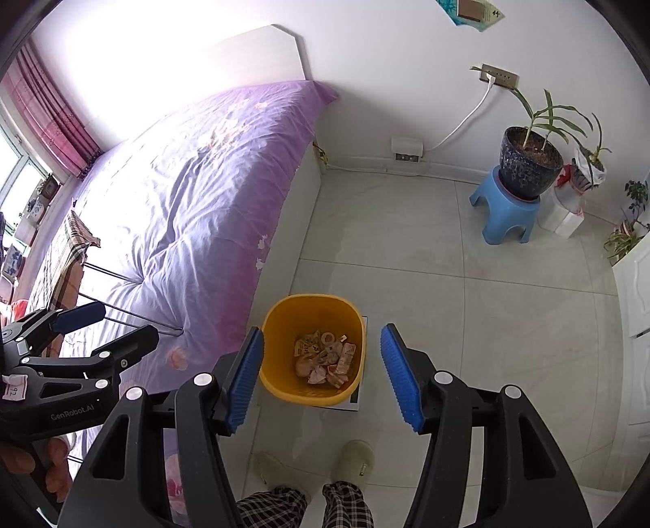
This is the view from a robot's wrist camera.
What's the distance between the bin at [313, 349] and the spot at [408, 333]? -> The bin at [313, 349] and the spot at [408, 333] are 0.346 metres apart.
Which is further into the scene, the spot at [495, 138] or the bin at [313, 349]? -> Comparing how far the spot at [495, 138] and the bin at [313, 349] are from the camera, the farther is the spot at [495, 138].
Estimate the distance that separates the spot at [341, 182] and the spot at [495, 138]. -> The straight-line distance between the spot at [341, 182] and the spot at [495, 138] is 0.774 metres.
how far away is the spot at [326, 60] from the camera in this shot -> The spot at [326, 60] has a depth from the camera of 0.700 metres.
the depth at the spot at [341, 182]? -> The depth of the spot at [341, 182] is 1.165 metres.
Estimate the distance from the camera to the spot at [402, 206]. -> In this image, the depth of the spot at [402, 206] is roughly 1.044 metres.
